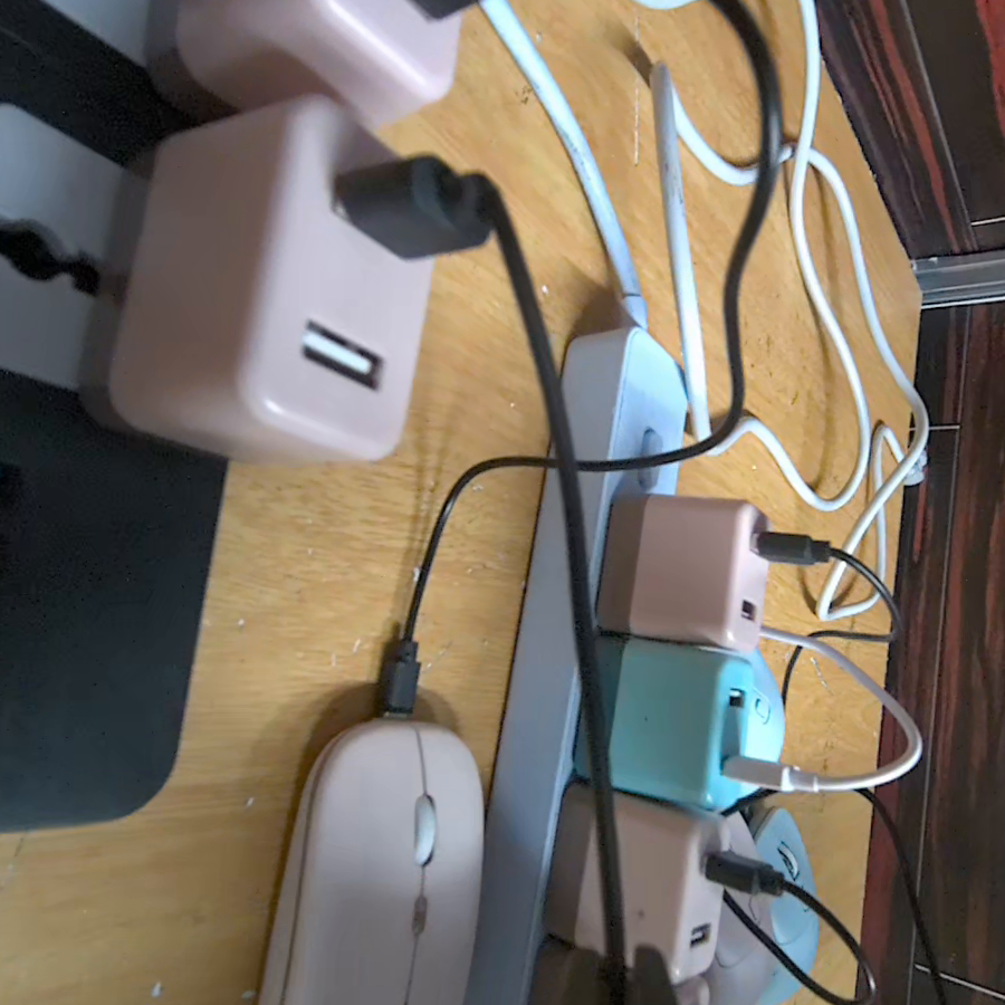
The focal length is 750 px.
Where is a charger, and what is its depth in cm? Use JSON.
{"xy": [257, 360], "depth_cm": 9.4}
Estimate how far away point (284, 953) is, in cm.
16.9
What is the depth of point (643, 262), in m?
0.29
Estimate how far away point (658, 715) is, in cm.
20.9
